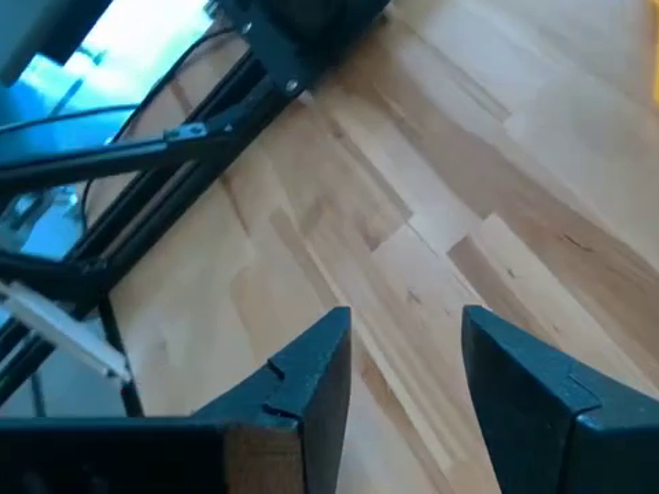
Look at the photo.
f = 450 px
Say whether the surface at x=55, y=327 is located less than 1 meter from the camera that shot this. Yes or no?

yes

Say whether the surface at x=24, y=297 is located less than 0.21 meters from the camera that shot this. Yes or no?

no

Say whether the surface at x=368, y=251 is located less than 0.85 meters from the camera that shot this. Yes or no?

yes

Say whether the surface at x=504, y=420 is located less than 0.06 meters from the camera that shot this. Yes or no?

no

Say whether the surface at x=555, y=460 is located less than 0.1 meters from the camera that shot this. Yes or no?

yes

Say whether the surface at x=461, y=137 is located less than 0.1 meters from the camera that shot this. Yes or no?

no

